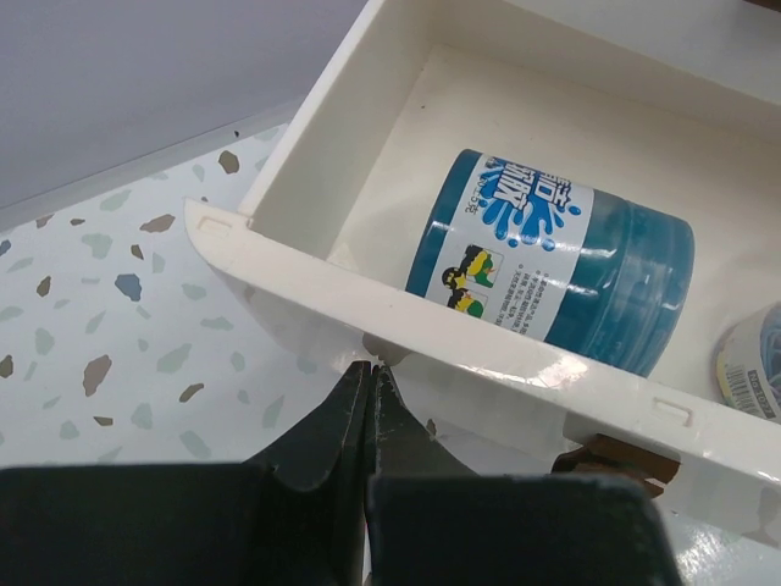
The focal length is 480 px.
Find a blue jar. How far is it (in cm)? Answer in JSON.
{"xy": [565, 263], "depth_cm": 14.8}
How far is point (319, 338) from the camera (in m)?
0.162
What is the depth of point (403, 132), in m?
0.243
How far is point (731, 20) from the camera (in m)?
0.132
